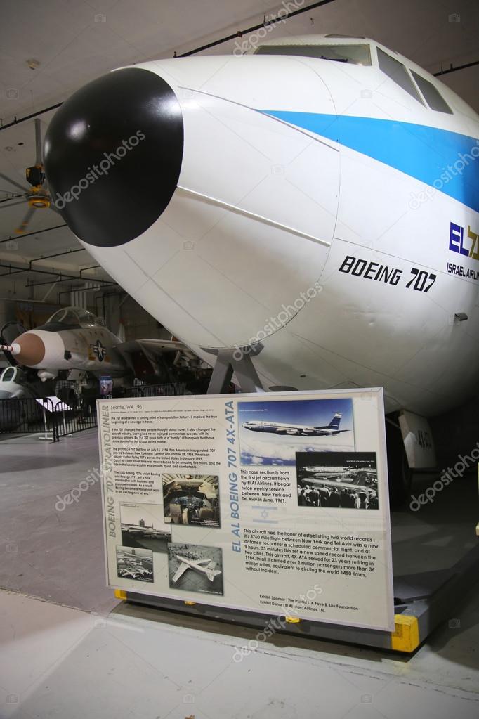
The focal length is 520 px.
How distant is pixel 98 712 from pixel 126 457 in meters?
1.48

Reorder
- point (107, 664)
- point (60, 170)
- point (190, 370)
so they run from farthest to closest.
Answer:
1. point (190, 370)
2. point (107, 664)
3. point (60, 170)

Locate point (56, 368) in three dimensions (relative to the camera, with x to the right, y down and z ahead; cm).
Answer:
(-576, 29, 1636)

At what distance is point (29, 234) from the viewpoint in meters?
22.5

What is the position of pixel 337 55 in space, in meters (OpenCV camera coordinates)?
(0.71, -2.20, 3.76)

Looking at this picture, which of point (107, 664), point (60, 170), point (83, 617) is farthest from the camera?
point (83, 617)

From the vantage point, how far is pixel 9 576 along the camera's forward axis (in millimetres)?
4844

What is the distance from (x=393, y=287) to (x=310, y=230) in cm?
83

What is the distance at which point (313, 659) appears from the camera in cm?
307

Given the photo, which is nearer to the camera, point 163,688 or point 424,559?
point 163,688

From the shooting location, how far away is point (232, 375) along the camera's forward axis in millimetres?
3602

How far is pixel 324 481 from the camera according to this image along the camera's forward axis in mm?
3004

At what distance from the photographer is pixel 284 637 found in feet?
11.0

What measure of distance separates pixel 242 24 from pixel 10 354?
11.3 metres

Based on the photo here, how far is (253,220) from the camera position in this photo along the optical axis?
107 inches

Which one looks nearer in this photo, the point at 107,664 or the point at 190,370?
the point at 107,664

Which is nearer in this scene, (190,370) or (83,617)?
(83,617)

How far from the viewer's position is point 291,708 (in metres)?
2.65

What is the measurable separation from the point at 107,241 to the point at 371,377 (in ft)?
7.08

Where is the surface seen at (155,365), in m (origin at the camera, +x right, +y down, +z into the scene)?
(-3.02, 0.23, 18.70)

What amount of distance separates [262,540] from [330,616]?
57cm

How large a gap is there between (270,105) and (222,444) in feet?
6.49

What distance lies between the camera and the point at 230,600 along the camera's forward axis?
10.8 feet
